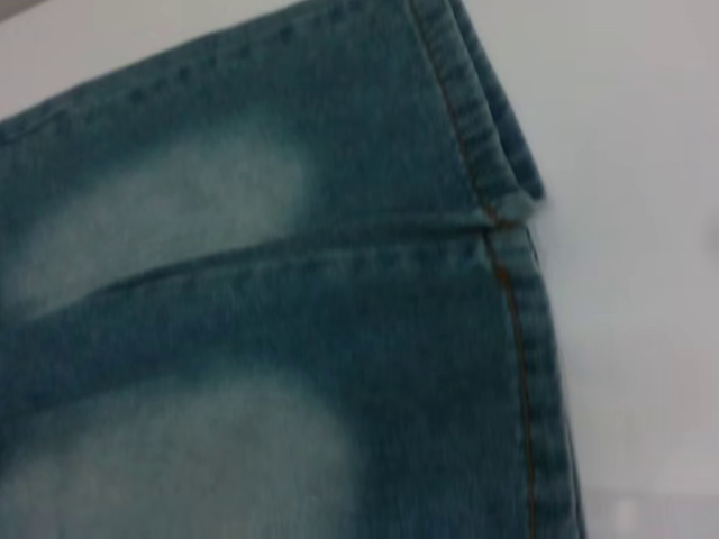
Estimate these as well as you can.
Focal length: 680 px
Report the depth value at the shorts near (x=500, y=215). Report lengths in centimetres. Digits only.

27.0

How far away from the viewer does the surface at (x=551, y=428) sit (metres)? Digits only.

0.235

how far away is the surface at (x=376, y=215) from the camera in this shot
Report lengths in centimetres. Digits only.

28.9

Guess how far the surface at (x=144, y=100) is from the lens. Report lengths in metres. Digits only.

0.378

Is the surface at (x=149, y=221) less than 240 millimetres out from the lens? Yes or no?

no

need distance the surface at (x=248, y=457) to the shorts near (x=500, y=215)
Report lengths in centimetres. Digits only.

14.0

